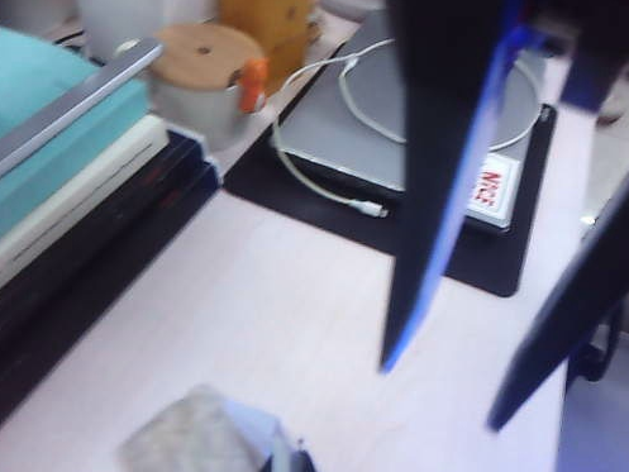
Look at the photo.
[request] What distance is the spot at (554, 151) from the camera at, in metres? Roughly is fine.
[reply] 0.60 metres
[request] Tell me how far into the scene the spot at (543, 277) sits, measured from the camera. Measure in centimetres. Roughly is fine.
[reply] 47 centimetres
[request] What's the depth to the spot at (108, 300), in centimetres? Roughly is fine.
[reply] 41 centimetres
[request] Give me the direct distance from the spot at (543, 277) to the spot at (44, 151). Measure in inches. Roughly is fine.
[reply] 15 inches
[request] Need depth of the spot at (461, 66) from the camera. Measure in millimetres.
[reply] 110 millimetres
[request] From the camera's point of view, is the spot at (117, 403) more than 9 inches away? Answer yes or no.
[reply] yes
